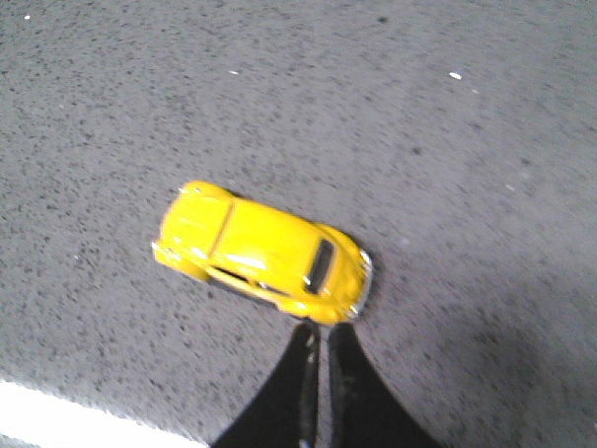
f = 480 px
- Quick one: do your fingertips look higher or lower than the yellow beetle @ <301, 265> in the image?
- lower
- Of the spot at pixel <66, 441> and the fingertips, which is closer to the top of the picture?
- the fingertips
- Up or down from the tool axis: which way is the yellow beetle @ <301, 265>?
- down
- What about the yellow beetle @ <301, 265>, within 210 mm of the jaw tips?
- yep
